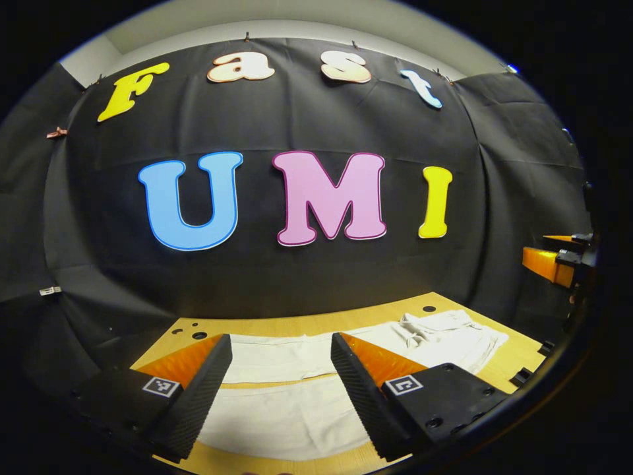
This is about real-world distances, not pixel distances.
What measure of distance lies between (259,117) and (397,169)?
473 millimetres

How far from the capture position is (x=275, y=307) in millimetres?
676

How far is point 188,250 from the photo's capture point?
52.9 cm

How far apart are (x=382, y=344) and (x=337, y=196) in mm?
489

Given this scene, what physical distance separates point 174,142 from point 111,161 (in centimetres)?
26.1

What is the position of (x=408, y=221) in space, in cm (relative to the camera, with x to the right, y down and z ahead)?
(31.9, -6.1, 67.9)

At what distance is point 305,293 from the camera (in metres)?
0.665

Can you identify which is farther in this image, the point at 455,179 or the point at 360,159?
the point at 455,179

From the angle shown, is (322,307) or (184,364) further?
(322,307)

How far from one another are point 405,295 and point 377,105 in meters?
0.807

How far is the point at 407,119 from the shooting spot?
638 mm

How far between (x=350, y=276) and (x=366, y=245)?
0.411 feet

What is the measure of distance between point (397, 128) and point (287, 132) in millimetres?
403

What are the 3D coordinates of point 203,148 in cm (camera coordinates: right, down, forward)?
(-31.0, -29.4, 49.0)

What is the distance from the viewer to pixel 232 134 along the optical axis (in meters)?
0.508

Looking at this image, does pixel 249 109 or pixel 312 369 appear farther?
pixel 249 109

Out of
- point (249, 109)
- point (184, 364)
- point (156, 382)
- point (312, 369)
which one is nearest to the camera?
point (156, 382)

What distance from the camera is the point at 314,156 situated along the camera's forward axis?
56.7 cm

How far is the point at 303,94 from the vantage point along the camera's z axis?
547mm

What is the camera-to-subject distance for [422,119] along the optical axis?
2.153 feet

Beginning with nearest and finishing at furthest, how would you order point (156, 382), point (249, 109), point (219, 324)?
1. point (156, 382)
2. point (249, 109)
3. point (219, 324)

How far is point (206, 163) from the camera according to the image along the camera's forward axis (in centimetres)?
49.6

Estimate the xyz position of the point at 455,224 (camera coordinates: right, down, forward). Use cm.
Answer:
(58.0, -6.2, 73.6)
